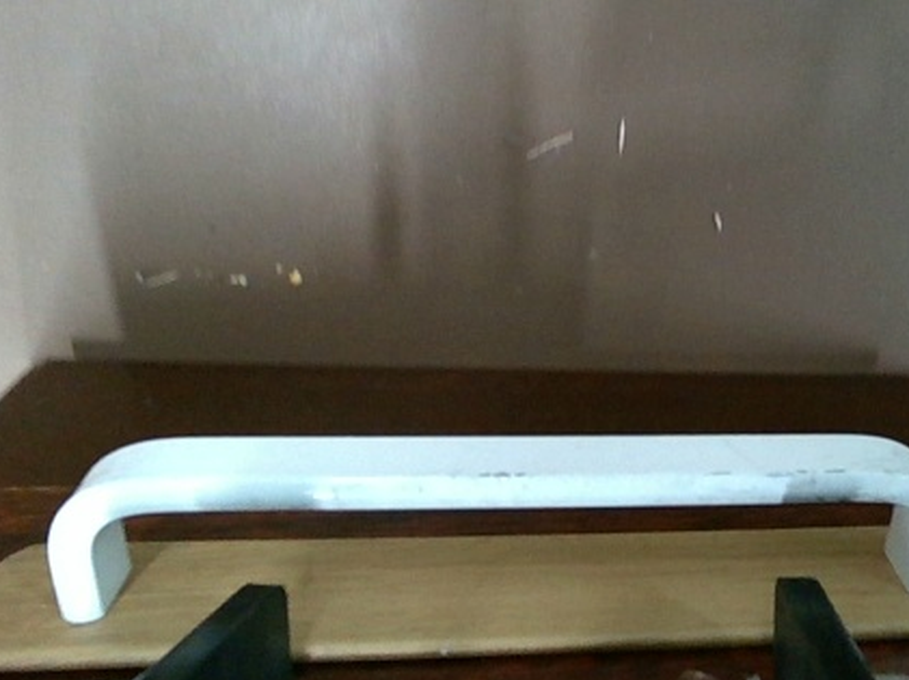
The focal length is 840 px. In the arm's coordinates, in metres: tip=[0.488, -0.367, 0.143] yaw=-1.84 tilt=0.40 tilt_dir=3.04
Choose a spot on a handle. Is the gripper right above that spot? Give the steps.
Handle: pixel (510, 469)
Where the gripper would land: (528, 599)
Error right in the picture ≈ -0.002 m
Error up in the picture ≈ 0.029 m
Picture right, in the arm's axes = (cos(yaw), sin(yaw)) = (cos(-1.84), sin(-1.84)) = (-0.266, -0.964)
Picture up, in the arm's axes = (-sin(yaw), cos(yaw)) = (0.964, -0.266)
Move = error right * picture right + error up * picture up = -0.002 * (-0.266, -0.964) + 0.029 * (0.964, -0.266) = (0.028, -0.006) m
Target = tip + move = (0.488, -0.367) + (0.028, -0.006) = (0.516, -0.373) m
Length of the move = sqrt(0.028^2 + (-0.006)^2) = 0.029 m
Lined up (within 0.02 m)? 0.029 >= 0.02, so no
